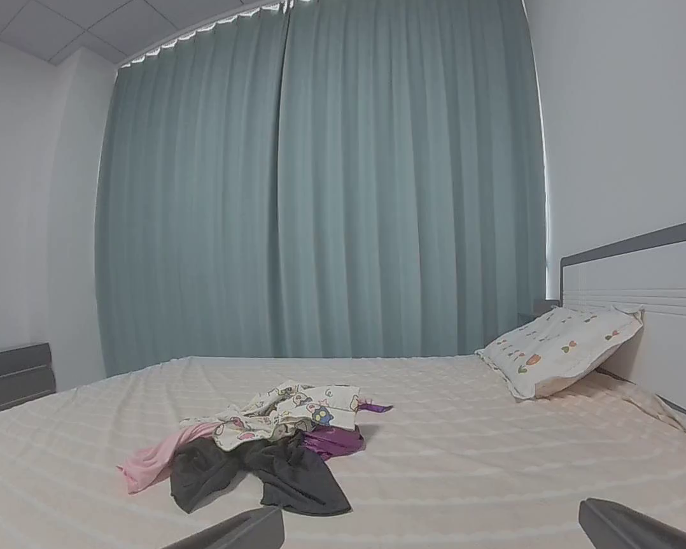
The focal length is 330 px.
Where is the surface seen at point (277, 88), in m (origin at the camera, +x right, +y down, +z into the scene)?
(-0.469, -1.240, 2.158)

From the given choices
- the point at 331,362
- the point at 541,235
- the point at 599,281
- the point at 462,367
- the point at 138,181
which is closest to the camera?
the point at 599,281

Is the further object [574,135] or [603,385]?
[574,135]

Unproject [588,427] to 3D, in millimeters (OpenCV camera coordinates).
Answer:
(508, 307, 514)

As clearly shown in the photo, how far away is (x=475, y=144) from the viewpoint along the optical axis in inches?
70.62

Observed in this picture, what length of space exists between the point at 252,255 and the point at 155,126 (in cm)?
143.9

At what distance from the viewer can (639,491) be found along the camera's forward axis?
0.27 metres

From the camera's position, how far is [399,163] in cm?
189.8

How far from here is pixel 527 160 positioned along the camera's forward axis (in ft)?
5.57

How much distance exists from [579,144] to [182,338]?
2573 mm

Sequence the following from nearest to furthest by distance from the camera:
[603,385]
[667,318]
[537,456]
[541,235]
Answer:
[537,456], [667,318], [603,385], [541,235]

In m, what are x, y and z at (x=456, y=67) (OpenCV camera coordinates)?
(0.624, -1.308, 1.844)

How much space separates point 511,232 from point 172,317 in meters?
2.29

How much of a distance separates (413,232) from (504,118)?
88.1cm

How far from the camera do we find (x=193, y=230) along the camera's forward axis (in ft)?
7.44

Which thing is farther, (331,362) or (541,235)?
(541,235)

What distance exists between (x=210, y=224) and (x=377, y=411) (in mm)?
1870

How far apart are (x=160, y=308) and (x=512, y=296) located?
7.787 ft

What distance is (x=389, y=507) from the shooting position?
377 millimetres

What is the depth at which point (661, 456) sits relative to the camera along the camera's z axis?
0.34m

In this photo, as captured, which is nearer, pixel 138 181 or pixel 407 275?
pixel 407 275

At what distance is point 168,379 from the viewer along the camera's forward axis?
126.3cm

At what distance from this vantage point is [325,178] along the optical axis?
6.604 ft
